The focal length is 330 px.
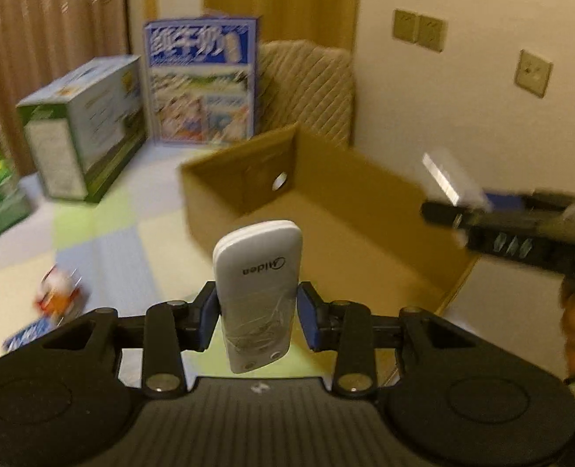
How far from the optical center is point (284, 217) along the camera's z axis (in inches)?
20.88

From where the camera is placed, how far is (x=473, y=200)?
8.25 inches

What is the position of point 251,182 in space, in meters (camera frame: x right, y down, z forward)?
(-0.054, -0.078, 0.492)

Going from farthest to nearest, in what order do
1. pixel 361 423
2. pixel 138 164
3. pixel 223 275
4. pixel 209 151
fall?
pixel 209 151, pixel 138 164, pixel 223 275, pixel 361 423

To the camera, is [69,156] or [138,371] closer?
[138,371]

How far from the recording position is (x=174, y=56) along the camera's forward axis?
548 mm

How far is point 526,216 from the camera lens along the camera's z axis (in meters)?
0.146

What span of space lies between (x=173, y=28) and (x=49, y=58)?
96.3 cm

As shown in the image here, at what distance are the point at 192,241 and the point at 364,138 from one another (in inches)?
30.23

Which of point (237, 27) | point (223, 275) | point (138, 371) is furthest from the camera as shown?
point (237, 27)

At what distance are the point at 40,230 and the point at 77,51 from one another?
3.399 feet

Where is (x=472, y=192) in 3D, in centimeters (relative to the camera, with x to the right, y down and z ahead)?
(13.6, -2.7, 21.3)

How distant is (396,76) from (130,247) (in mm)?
832

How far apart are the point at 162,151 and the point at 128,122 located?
104mm

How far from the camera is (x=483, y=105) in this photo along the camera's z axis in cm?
67.0

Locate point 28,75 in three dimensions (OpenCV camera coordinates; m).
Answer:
(-1.076, -0.645, 0.929)

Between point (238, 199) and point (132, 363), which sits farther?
point (238, 199)

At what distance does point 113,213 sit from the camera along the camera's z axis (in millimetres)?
503

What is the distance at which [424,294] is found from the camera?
430 mm

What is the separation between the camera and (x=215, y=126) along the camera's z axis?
653 mm

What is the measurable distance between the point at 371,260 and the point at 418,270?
0.240ft

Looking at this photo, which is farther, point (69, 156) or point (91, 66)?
point (91, 66)

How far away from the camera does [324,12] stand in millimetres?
764
